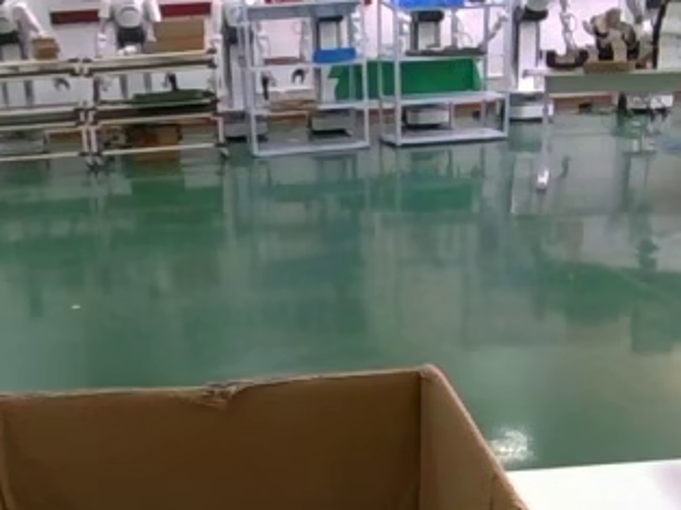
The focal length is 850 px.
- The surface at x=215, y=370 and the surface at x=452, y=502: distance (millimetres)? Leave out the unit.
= 2545
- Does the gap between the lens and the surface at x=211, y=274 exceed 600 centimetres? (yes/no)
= no
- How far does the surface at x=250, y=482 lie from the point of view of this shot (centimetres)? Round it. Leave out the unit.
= 45
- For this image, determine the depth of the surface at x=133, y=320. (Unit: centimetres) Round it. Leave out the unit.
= 333
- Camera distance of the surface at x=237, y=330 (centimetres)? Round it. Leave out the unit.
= 320
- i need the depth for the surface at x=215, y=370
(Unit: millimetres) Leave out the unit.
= 2889
